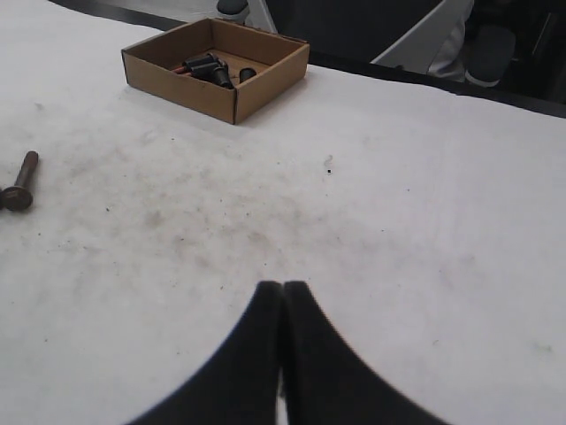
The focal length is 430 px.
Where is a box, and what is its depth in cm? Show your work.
Pixel: (265, 83)
Endpoints: (134, 45), (288, 88)
Size in the image = √((288 - 134)² + (88 - 45)²) = 160 px
Physical size ≈ 17.8 cm
Depth = focal length · physical size / size in the image = 430 · 17.8 / 160 = 47.8 cm
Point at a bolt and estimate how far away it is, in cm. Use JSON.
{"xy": [20, 179], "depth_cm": 33.9}
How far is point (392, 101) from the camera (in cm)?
51.0
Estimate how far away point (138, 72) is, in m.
0.47
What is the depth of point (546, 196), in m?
0.39
